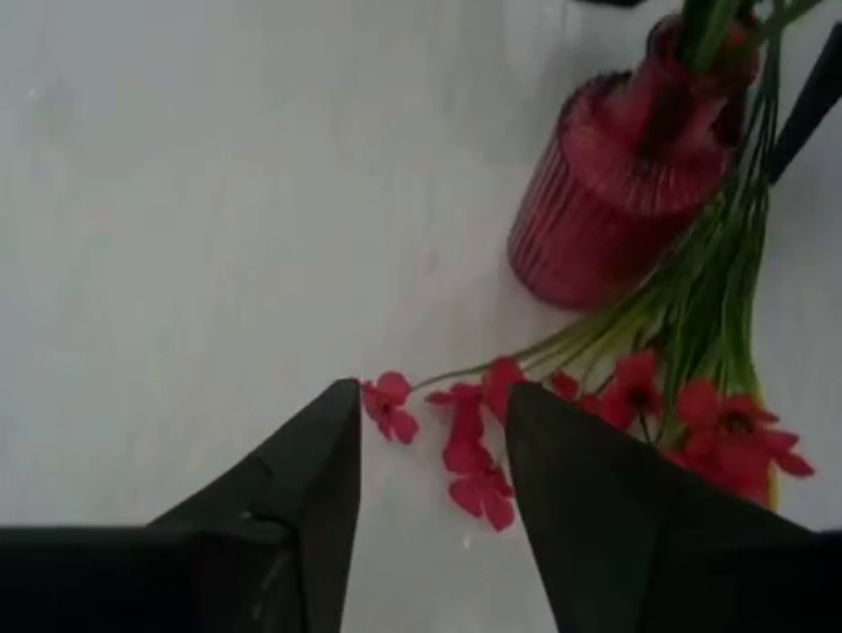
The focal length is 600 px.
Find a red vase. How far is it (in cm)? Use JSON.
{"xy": [631, 166], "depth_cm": 18.9}
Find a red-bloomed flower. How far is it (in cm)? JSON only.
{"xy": [386, 394], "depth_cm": 24.8}
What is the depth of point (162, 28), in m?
0.328
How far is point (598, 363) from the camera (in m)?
0.252
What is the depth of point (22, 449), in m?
0.249
